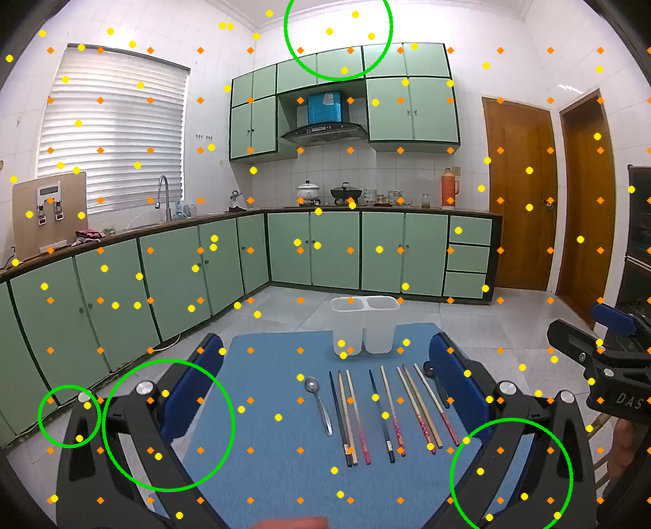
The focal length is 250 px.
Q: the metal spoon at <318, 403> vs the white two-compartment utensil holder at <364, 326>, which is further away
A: white two-compartment utensil holder
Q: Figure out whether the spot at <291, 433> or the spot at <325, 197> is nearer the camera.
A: spot at <291, 433>
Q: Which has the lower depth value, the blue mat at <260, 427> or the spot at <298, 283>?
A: blue mat at <260, 427>
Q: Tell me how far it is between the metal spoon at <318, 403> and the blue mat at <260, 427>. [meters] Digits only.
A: 0.12
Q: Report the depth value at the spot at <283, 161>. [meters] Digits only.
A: 2.76
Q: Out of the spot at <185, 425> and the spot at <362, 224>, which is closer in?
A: spot at <185, 425>
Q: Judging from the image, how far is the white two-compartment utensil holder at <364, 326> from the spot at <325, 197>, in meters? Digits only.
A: 2.34
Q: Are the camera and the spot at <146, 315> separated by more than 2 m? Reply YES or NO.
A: NO
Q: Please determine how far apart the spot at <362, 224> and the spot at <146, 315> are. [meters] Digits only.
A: 1.77
